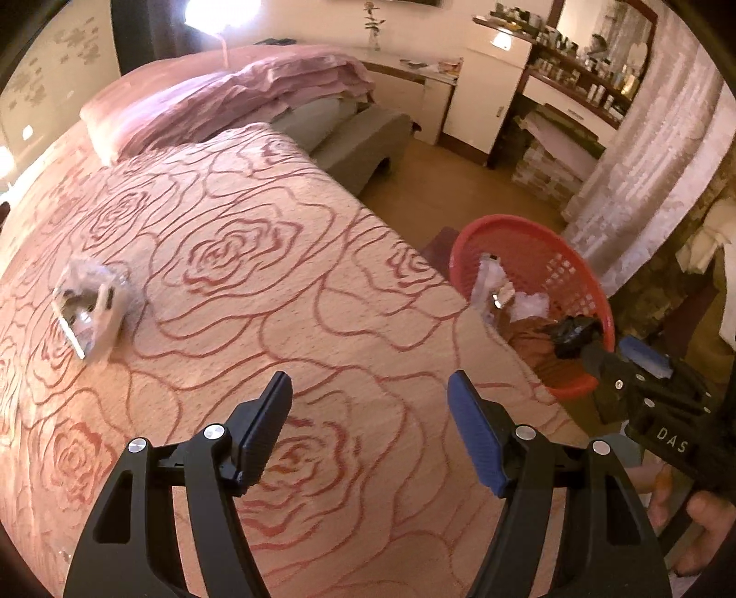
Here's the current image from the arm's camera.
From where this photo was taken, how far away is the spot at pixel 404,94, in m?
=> Around 1.190 m
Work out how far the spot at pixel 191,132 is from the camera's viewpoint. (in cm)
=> Around 43.6 cm
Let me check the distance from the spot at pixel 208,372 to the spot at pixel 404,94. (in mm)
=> Around 1596 mm
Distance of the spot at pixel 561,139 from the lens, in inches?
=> Around 38.9 in
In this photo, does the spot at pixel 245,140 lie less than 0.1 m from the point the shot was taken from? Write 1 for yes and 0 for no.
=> 0
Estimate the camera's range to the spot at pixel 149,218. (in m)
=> Around 0.174 m
